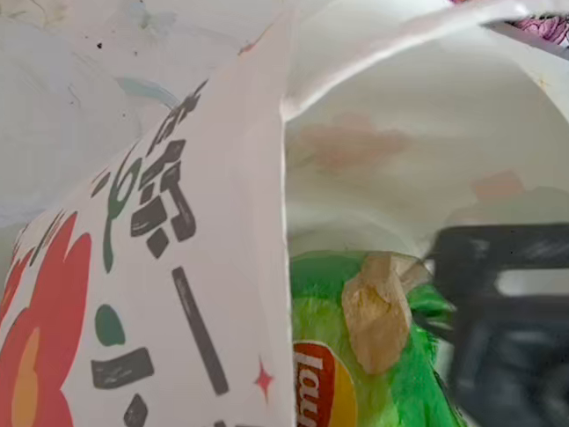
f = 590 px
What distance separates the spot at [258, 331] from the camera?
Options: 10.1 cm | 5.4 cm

10.1 cm

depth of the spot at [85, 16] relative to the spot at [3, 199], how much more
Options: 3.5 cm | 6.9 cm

6.9 cm

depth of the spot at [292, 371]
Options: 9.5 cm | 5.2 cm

9.5 cm

